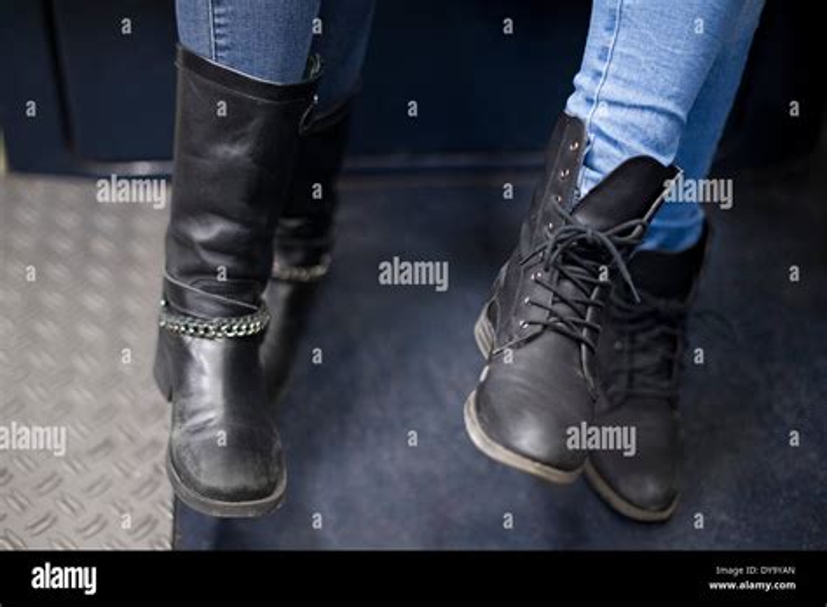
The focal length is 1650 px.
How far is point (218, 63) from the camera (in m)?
1.34
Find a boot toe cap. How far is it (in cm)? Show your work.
Pixel: (229, 466)
Edges: (171, 461), (283, 471)
Apparent size = sqrt((283 - 171)^2 + (471 - 461)^2) = 112 px
Real size: about 9.6 cm
Distance from the camera = focal length * real size / apparent size = 1650 * 9.6 / 112 = 141.4 cm
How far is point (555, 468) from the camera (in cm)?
134.2
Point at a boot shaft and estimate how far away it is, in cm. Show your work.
Pixel: (229, 182)
Edges: (208, 314), (246, 77)
Apparent size = sqrt((246 - 208)^2 + (314 - 77)^2) = 240 px
Real size: about 20.3 cm
Distance from the camera = focal length * real size / apparent size = 1650 * 20.3 / 240 = 139.6 cm
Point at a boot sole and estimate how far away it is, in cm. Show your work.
Pixel: (489, 442)
Edges: (477, 320), (545, 480)
Apparent size = sqrt((545 - 477)^2 + (480 - 320)^2) = 174 px
Real size: about 14.3 cm
Distance from the camera = focal length * real size / apparent size = 1650 * 14.3 / 174 = 135.6 cm
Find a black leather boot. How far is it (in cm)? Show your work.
Pixel: (225, 283)
Edges: (215, 513), (232, 70)
Apparent size = sqrt((232 - 215)^2 + (513 - 70)^2) = 443 px
Real size: about 38.0 cm
Distance from the camera = focal length * real size / apparent size = 1650 * 38.0 / 443 = 141.5 cm
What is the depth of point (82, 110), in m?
1.84
